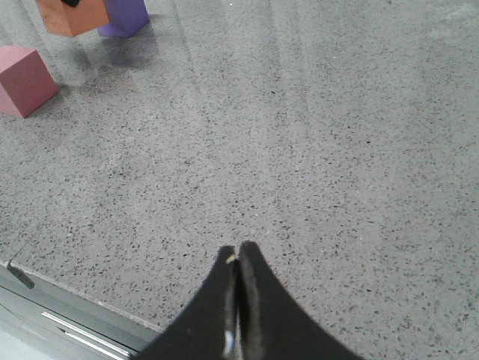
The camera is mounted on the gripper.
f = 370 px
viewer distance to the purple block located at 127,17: 55.6cm
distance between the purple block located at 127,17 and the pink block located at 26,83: 19.3cm
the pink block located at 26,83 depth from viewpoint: 43.7cm
